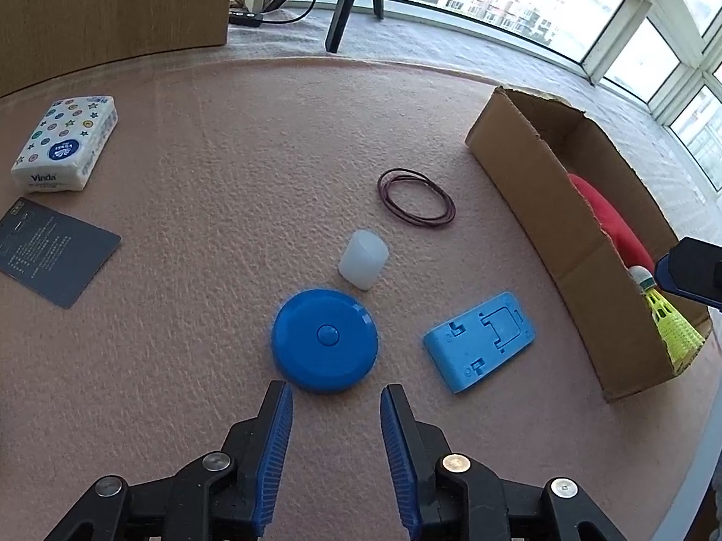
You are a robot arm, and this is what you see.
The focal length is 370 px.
Measured in real life, the narrower of the small white cap near (365, 254) and the blue round disc is the small white cap.
The side of the image the red fabric cushion near (613, 224) must move toward to reach the blue round disc is the left.
The red fabric cushion near (613, 224) is placed, relative to the small white cap near (365, 254), to the right in this shot.
